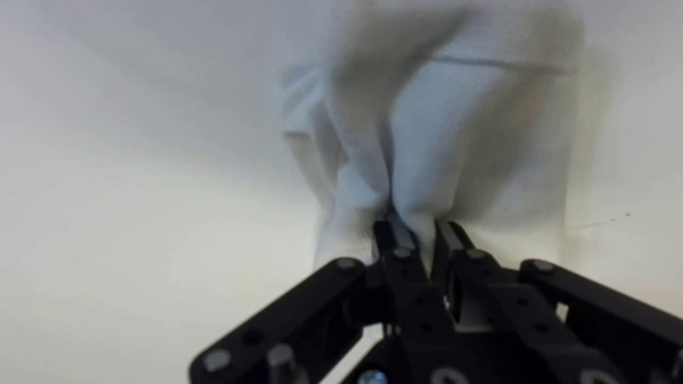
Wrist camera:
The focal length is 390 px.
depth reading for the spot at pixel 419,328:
8.8 centimeters.
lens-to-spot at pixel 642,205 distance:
19.3 centimeters.
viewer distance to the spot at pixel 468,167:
16.5 centimeters.
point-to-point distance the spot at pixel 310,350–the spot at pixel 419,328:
2.8 centimeters.
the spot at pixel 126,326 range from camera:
23.8 centimeters.
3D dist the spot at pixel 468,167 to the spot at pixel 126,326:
21.9 centimeters.
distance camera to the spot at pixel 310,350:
9.6 centimeters.
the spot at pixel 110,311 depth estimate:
23.0 centimeters.
